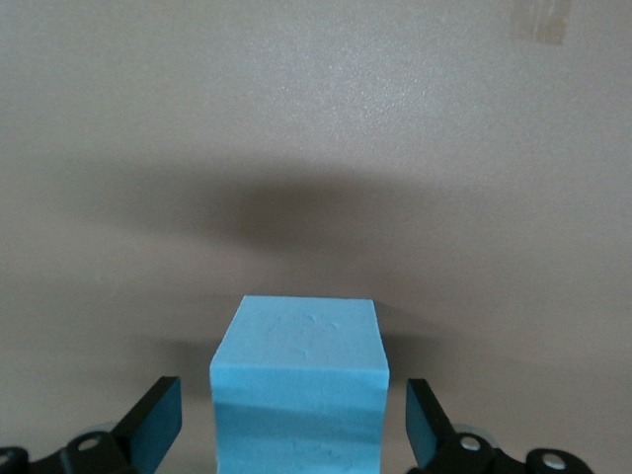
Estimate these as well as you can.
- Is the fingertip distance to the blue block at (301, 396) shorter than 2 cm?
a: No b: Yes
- a: No
